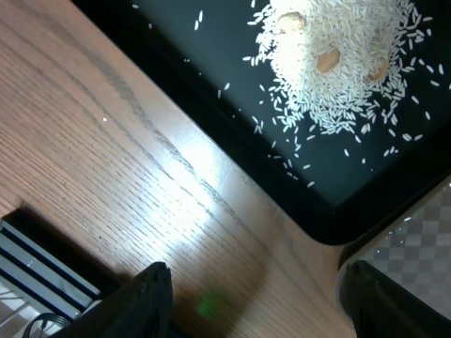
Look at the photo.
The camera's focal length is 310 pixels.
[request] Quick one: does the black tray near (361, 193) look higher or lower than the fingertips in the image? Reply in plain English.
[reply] In the image, the black tray near (361, 193) appears higher than the fingertips.
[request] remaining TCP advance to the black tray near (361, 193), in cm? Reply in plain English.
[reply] In the gripper's forward direction, the gap from the tips to the black tray near (361, 193) measures 13.9 centimetres.
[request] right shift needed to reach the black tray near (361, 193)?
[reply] yes
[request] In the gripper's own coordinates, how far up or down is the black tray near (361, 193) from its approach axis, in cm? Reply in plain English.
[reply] The up/down move of the end effector in its own frame that lines it up with the black tray near (361, 193) is 5.2 centimetres down.
